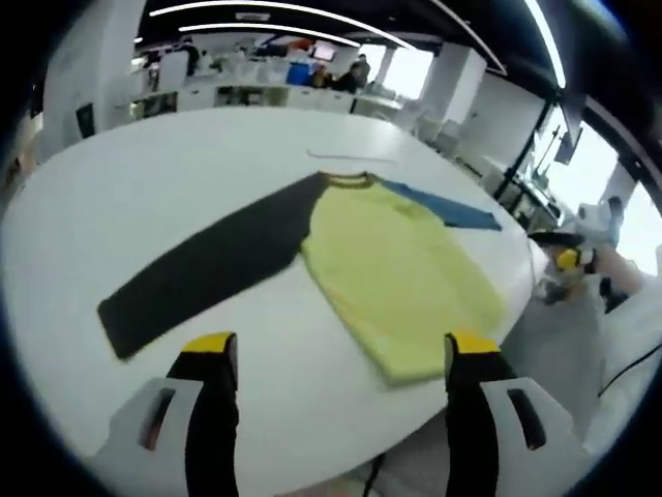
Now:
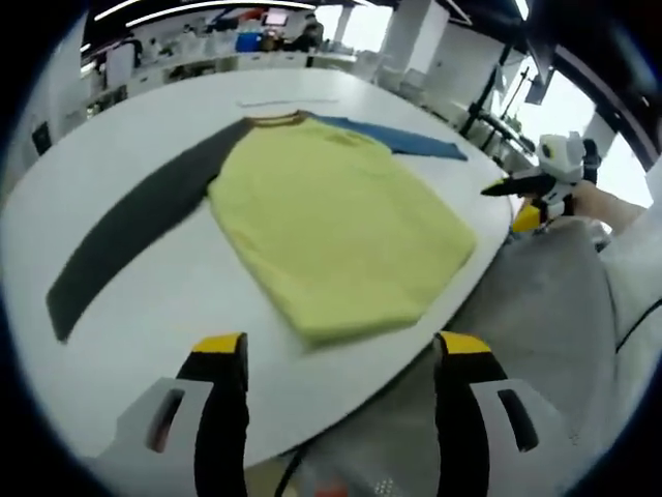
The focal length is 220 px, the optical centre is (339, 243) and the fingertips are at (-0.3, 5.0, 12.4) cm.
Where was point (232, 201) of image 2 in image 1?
[323, 260]
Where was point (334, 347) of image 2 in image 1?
[407, 387]
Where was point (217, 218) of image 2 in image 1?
[314, 277]
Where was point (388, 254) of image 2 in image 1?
[442, 318]
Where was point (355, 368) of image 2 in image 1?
[416, 401]
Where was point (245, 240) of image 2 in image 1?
[341, 300]
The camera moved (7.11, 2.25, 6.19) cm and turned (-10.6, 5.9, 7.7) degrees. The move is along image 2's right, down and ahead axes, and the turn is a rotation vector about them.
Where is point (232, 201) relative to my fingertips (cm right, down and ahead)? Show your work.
Match in image 1: (323, 260)
Lens distortion: too large to triangulate
Estimated depth ≈ 22.1 cm
Right of the camera ≈ -12.0 cm
Down from the camera ≈ -4.6 cm
Offset = (right, down, depth) - fingertips = (-12.0, -4.6, 22.1) - (-0.3, 5.0, 12.4) = (-11.7, -9.6, 9.7) cm
Between the fingers? no
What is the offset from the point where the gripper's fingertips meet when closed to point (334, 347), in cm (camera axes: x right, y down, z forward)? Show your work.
Match in image 1: (407, 387)
Lens distortion: too large to triangulate
Estimated depth ≈ 16.0 cm
Right of the camera ≈ -0.4 cm
Down from the camera ≈ 8.2 cm
Offset = (right, down, depth) - fingertips = (-0.4, 8.2, 16.0) - (-0.3, 5.0, 12.4) = (-0.1, 3.2, 3.6) cm
Between the fingers? no
